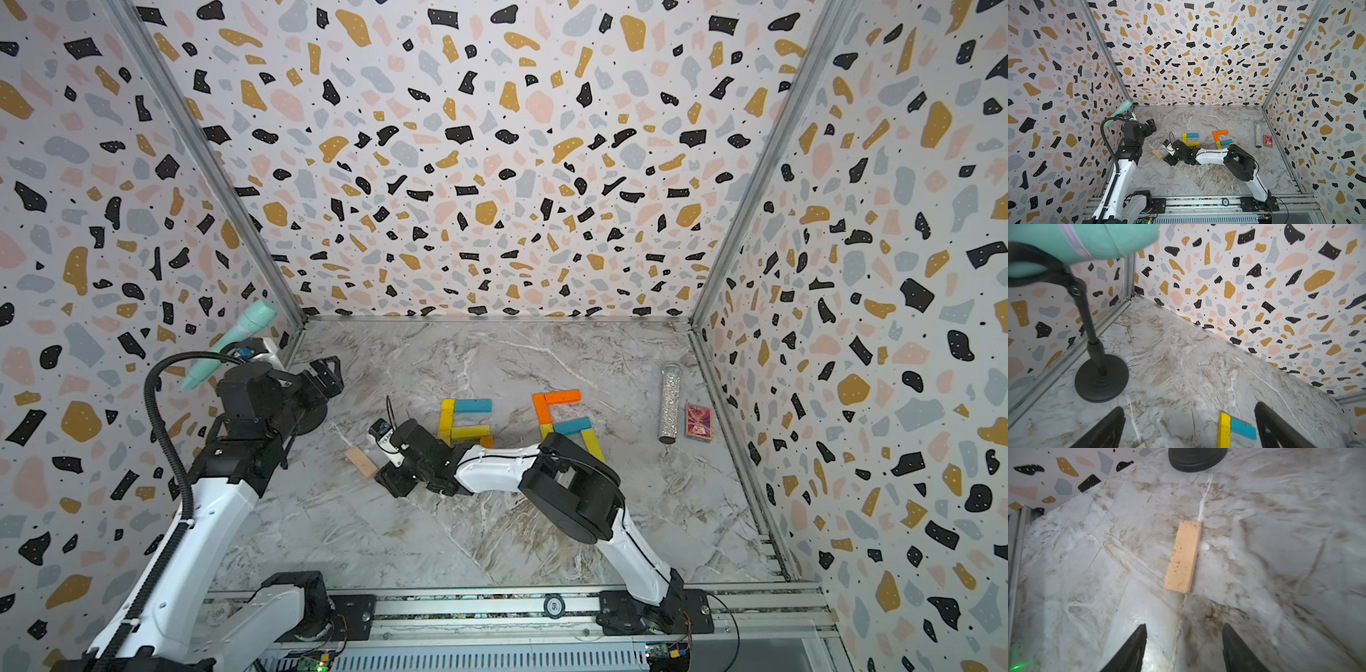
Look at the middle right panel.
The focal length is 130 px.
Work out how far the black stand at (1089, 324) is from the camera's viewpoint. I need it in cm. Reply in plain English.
That's 18.2 centimeters.
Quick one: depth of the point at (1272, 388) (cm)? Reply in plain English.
Roughly 52.4 centimeters from the viewpoint.
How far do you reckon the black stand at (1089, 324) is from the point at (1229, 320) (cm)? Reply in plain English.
49.2 centimeters
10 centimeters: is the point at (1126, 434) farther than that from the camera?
Yes
